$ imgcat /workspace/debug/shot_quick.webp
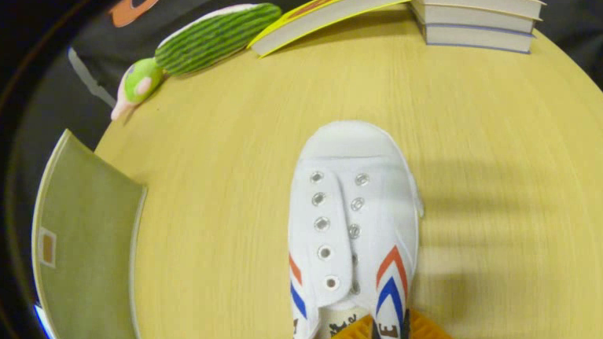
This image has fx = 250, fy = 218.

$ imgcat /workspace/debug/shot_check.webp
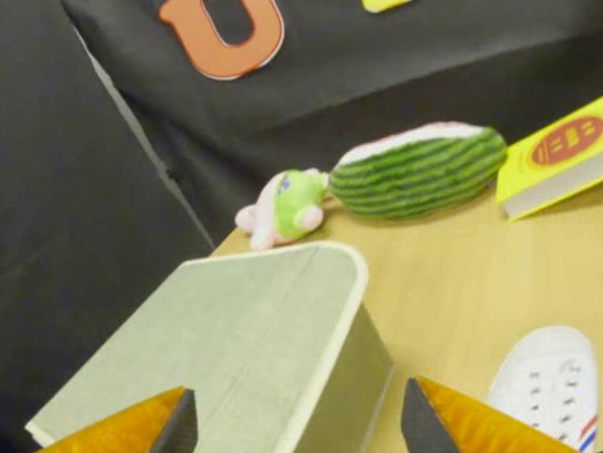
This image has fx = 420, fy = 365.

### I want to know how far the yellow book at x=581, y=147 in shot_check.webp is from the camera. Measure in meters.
0.465 meters.

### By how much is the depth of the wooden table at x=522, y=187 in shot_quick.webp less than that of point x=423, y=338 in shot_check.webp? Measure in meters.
0.288 meters.

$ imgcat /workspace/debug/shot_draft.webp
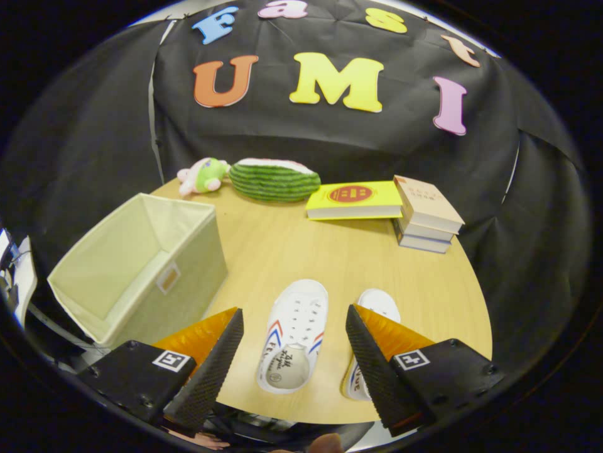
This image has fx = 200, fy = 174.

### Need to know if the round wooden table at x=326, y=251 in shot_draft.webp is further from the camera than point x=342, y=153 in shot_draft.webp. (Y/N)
N.

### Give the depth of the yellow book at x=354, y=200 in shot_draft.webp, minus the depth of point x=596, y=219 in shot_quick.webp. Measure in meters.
0.451 meters.

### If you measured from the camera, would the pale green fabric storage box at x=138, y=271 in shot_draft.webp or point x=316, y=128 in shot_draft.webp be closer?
The pale green fabric storage box at x=138, y=271 in shot_draft.webp.

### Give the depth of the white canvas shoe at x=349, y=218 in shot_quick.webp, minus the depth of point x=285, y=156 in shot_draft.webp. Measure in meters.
-0.624 meters.

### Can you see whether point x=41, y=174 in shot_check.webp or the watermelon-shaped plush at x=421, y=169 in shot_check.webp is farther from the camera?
Point x=41, y=174 in shot_check.webp.

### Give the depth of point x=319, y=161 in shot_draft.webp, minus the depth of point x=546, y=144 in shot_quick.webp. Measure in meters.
0.613 meters.

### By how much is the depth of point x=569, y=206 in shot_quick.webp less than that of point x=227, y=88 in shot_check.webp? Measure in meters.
0.798 meters.

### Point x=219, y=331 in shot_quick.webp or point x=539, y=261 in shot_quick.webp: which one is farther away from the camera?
Point x=219, y=331 in shot_quick.webp.

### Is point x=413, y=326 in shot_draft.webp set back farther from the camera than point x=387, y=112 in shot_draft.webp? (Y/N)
N.

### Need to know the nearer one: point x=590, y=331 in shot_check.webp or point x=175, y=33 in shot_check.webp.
Point x=590, y=331 in shot_check.webp.

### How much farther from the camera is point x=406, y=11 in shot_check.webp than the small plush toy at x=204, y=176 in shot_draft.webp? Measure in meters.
0.100 meters.

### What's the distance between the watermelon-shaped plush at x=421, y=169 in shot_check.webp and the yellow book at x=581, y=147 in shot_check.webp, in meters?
0.243 meters.

